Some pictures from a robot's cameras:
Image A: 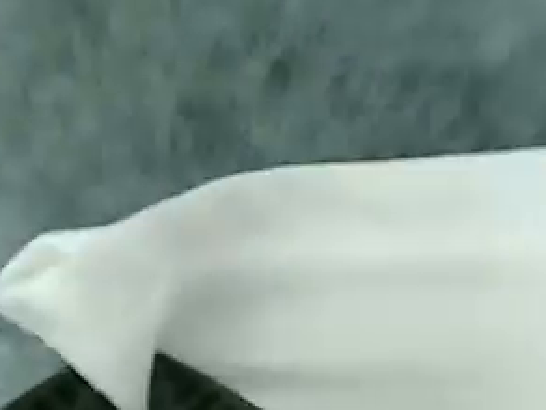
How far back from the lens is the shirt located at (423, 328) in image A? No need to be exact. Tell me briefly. It's roughly 13 cm from the lens.
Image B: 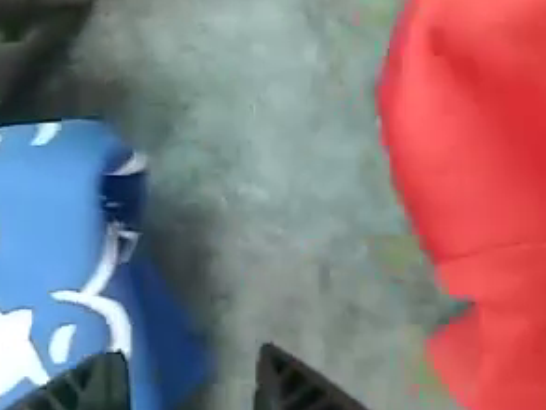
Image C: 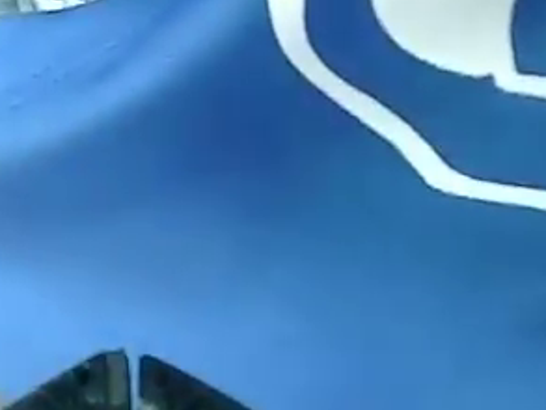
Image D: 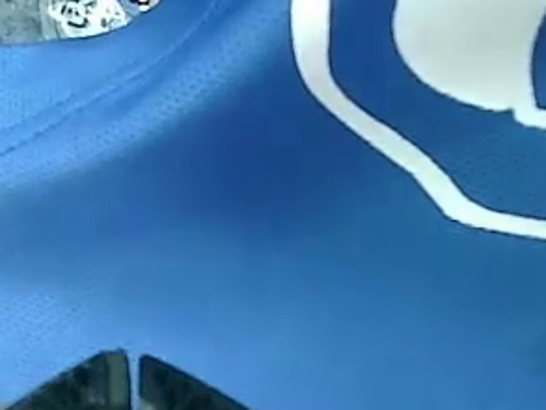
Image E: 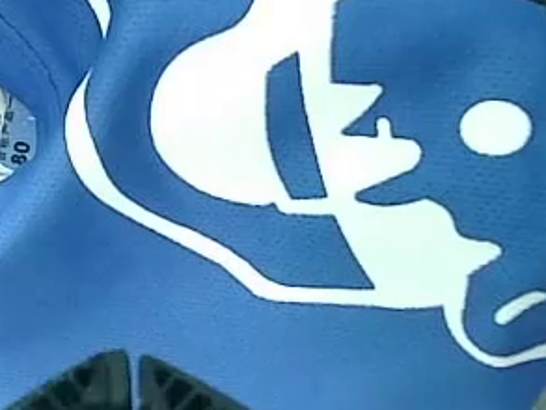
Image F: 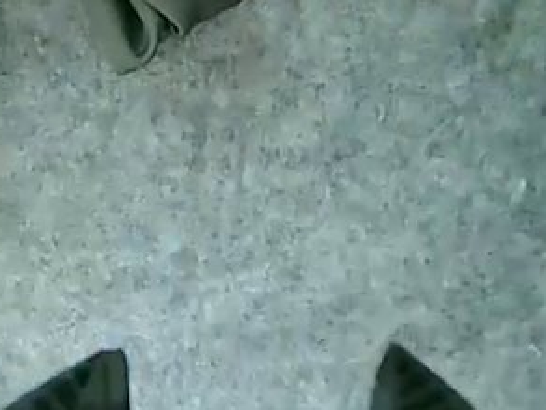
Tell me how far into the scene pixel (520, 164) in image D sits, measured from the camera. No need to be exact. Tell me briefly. 14 cm from the camera.
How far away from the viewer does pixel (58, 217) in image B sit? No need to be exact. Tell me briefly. Around 18 cm.
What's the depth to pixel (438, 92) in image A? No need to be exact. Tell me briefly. 13 cm from the camera.
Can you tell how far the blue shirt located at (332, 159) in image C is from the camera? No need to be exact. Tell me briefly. Its depth is about 15 cm.
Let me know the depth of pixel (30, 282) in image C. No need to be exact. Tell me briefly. Approximately 16 cm.
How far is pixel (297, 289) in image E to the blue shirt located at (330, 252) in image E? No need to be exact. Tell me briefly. It comes to 1 cm.
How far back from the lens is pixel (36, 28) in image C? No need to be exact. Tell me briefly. Roughly 15 cm.
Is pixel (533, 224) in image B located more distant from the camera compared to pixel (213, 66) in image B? No
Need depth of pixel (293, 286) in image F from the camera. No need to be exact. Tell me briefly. The depth is 25 cm.
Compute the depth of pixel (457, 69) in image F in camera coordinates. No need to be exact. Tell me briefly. It's 25 cm away.
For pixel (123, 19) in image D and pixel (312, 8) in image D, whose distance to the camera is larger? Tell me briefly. I think pixel (123, 19) in image D.
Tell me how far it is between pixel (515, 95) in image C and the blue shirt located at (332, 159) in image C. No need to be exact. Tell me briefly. About 3 cm.
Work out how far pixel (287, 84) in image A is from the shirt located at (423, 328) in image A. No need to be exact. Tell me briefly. About 4 cm apart.
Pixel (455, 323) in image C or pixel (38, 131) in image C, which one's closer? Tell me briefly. It looks like pixel (38, 131) in image C is nearer.
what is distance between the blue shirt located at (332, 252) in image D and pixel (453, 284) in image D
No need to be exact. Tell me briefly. That's roughly 2 cm.
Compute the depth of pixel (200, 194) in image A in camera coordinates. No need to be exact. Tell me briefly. I'd say 13 cm.
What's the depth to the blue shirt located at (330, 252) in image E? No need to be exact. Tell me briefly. Looks like 17 cm.
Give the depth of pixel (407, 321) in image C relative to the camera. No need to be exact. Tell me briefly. 16 cm or so.
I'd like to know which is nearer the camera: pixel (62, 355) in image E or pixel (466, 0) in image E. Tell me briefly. The closer one is pixel (466, 0) in image E.
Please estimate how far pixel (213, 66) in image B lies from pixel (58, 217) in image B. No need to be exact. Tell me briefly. Looks like 8 cm.
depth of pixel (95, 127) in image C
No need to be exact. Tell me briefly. Depth: 14 cm.
